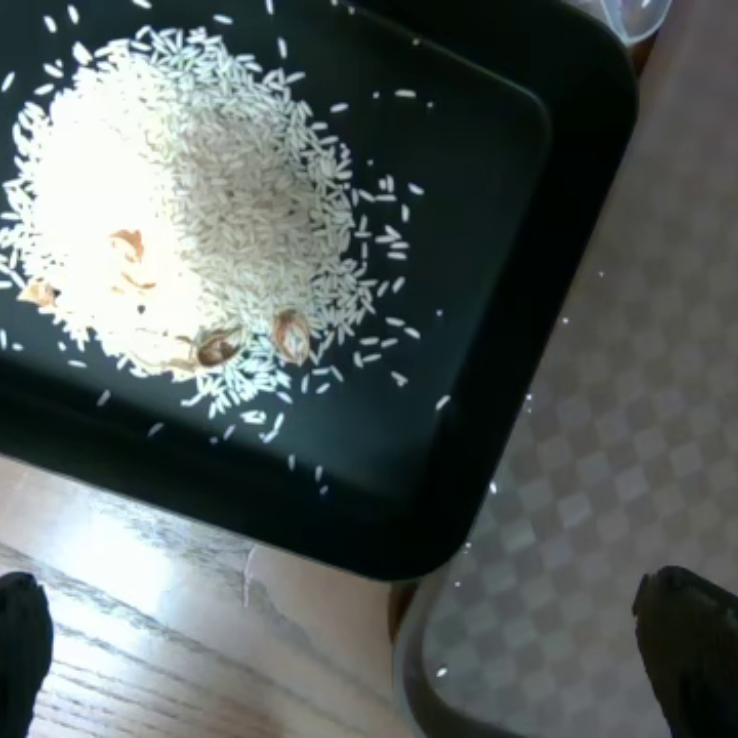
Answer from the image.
Relative to the jaws and in their own frame, the black tray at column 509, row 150 is 2 in to the right, 1 in up and 7 in forward.
